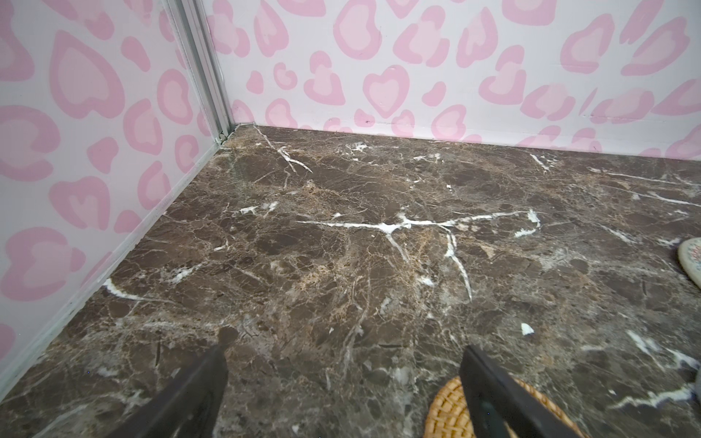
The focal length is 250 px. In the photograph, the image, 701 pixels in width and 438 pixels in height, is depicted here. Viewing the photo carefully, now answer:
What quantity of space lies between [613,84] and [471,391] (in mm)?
500

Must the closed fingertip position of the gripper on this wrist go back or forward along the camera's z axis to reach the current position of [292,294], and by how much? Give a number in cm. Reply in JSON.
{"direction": "forward", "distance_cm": 12.2}

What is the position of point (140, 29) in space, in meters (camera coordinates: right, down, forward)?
(-0.250, -0.220, 0.305)

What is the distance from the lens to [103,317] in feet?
0.66

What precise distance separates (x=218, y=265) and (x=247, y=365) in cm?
9.4

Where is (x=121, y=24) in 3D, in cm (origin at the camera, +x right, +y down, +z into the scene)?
(-25.4, -21.0, 28.3)

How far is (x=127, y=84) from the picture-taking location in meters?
0.30

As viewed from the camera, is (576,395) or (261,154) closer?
(576,395)

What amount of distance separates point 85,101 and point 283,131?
9.24 inches

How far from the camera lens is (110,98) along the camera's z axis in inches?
10.98

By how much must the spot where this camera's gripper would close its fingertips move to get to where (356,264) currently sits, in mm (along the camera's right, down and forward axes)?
(15, -10, 144)

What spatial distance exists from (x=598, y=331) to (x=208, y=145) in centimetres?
55.6

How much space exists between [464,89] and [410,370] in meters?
0.39

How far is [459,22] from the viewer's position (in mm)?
333

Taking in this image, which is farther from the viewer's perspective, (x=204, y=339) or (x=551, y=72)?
(x=551, y=72)

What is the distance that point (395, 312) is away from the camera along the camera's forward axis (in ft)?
0.68

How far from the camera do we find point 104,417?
6.20 inches

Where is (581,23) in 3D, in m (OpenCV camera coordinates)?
(0.312, -0.237, 0.319)

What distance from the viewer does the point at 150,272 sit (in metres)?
0.23

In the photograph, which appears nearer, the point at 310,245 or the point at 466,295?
the point at 466,295

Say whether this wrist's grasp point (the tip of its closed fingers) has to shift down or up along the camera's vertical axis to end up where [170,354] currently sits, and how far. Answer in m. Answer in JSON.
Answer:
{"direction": "down", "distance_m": 0.044}

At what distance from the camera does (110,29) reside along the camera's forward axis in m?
0.27

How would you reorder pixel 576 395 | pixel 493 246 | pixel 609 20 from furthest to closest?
1. pixel 609 20
2. pixel 493 246
3. pixel 576 395

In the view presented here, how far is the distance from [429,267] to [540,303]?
94mm

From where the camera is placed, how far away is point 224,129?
0.45 m

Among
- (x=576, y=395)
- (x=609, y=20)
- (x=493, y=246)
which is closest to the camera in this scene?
(x=576, y=395)

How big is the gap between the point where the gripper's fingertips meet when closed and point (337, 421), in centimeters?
9.5
